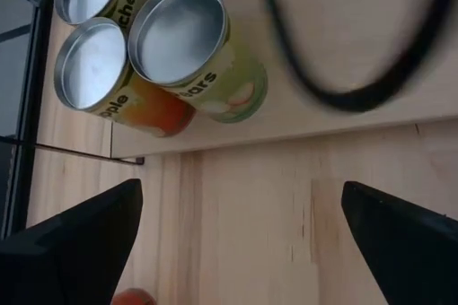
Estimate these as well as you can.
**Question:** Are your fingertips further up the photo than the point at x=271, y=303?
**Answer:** Yes.

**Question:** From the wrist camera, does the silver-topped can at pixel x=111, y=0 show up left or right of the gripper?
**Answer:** Left.

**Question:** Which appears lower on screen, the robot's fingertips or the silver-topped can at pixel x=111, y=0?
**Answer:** The robot's fingertips.

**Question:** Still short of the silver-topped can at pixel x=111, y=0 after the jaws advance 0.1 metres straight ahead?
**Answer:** Yes.

